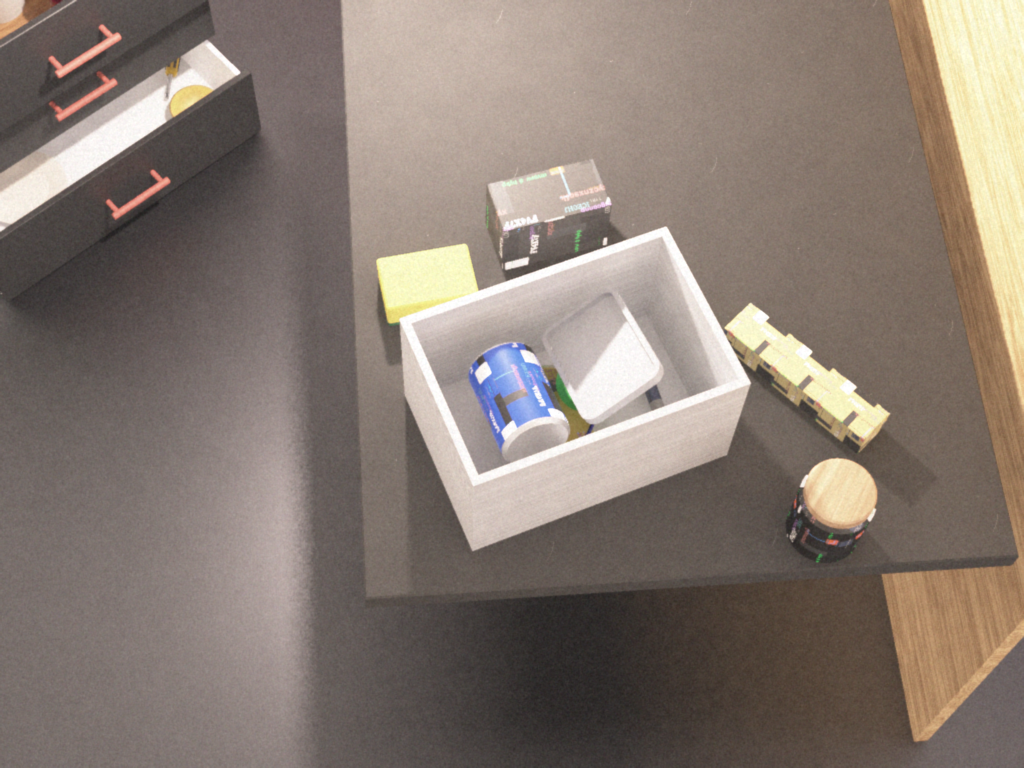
Calculate the distance from the can at (517, 401) to the box at (547, 214). Use a full sentence.
Answer: The vector from the can at (517, 401) to the box at (547, 214) has a length of 0.28 meters.
From where this photo was taken, how far away is the can at (517, 401)? Use a full sentence.
Answer: The depth at the can at (517, 401) is 1.66 meters.
What's the range from the camera to pixel (709, 295)? Use a full sentence.
Answer: The image puts pixel (709, 295) at a depth of 1.91 meters.
Farther one, pixel (292, 363) or the sponge at (424, 280)? Use a full sentence.
Answer: Looking at pixel (292, 363) and the sponge at (424, 280), the one further back is pixel (292, 363).
